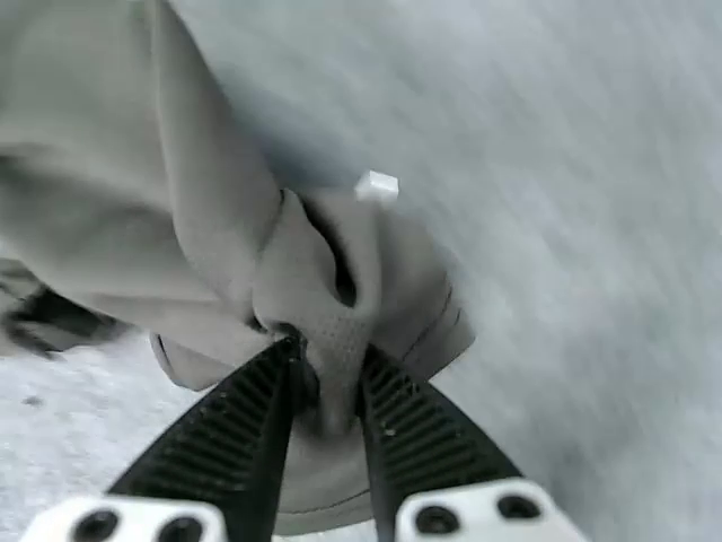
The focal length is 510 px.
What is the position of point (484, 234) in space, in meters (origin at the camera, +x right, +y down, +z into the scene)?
(0.064, -0.014, 0.239)

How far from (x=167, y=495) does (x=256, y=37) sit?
7.84 inches

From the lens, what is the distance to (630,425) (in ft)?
0.84

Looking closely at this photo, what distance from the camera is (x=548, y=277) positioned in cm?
24.2

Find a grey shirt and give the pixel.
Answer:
[135,192]

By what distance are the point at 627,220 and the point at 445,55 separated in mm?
112

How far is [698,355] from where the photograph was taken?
0.25 meters

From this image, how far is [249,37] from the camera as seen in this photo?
226 millimetres

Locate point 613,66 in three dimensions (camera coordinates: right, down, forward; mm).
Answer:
(115, -86, 223)

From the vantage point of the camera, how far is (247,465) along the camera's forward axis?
8.7 centimetres

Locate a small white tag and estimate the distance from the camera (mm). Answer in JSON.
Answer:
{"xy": [377, 186], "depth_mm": 237}

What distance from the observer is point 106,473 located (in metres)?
0.27

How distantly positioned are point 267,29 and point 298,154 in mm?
54

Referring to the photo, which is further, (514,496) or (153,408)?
(153,408)

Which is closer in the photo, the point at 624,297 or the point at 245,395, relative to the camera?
the point at 245,395

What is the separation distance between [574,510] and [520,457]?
0.04 metres

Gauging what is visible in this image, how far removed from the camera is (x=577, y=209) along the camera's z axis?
0.23 m

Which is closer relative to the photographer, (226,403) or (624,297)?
(226,403)

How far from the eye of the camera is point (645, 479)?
26.3 centimetres
